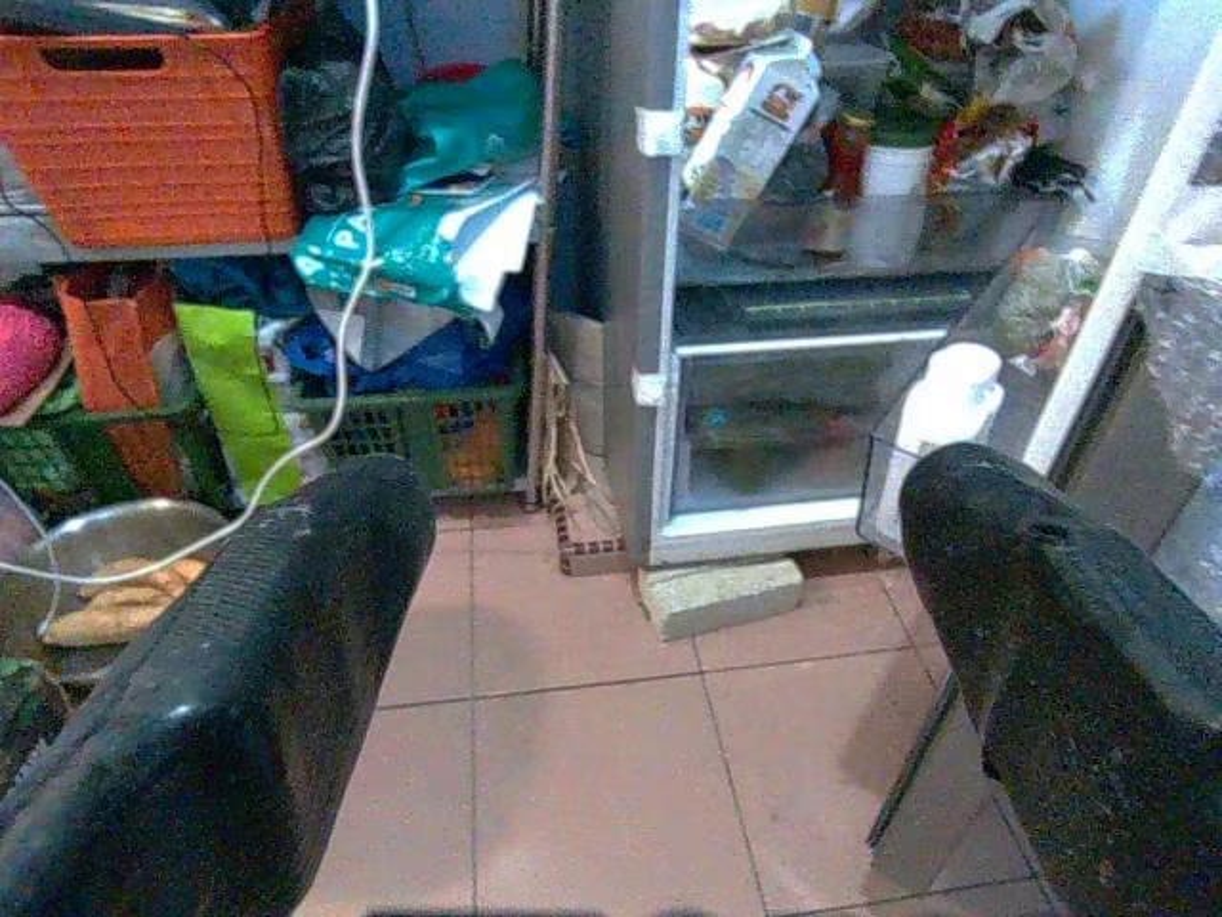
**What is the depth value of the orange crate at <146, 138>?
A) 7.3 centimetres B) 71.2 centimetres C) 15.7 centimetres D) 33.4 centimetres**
B

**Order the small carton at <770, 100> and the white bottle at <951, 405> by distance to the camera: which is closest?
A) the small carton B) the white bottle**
B

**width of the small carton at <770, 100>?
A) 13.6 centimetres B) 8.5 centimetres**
B

